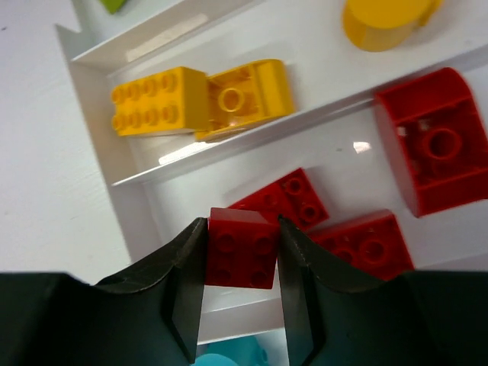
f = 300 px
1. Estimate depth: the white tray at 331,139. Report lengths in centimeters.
around 17.3 centimeters
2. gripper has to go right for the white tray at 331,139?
yes
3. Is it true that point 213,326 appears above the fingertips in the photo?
no
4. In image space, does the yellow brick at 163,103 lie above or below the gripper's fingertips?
above
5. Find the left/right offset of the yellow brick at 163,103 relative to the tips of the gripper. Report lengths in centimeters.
4.2 centimeters left
